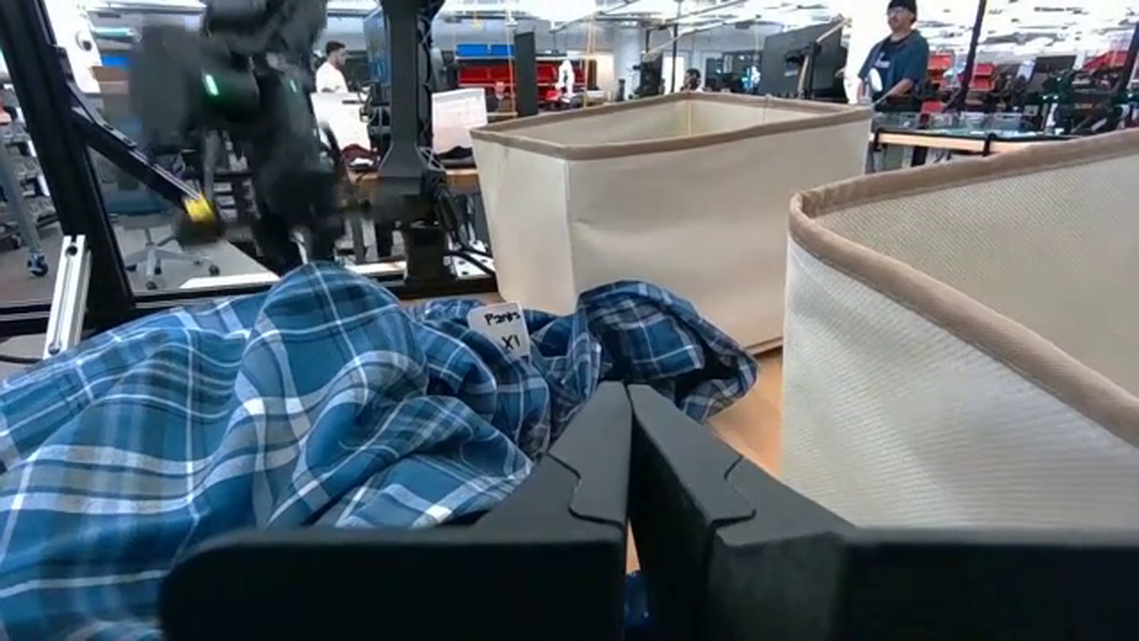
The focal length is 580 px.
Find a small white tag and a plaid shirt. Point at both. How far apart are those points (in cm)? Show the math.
Small white tag: pixel (495, 321), depth ≈ 34.5 cm
Plaid shirt: pixel (298, 406), depth ≈ 20.5 cm
Gap in the image plane ≈ 6.0 cm
Depth gap = 34.5 − 20.5 = 14.0 cm
Distance = √(gap in the image plane² + depth gap²) = √(6.0² + 14.0²) = 15.2 cm
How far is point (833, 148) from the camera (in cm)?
51.1
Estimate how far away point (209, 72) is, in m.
0.41
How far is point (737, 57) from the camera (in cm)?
397.9
